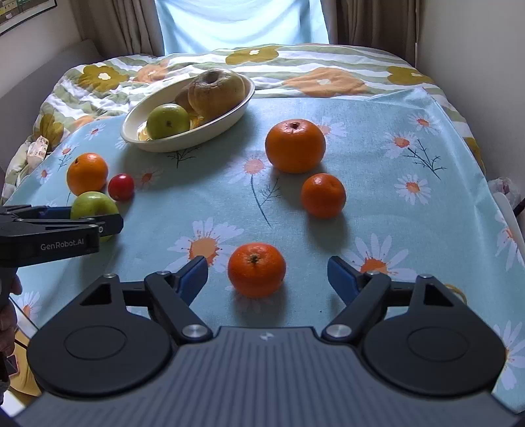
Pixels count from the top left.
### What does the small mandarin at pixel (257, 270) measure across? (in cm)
Somewhere near 4 centimetres.

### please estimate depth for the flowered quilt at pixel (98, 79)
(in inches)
The camera is 39 inches from the flowered quilt at pixel (98, 79).

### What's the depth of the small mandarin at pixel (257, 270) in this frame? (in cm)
15 centimetres, roughly.

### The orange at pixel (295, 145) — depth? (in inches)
8 inches or so.

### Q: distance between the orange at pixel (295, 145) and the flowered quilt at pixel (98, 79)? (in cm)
I'd say 139 centimetres.

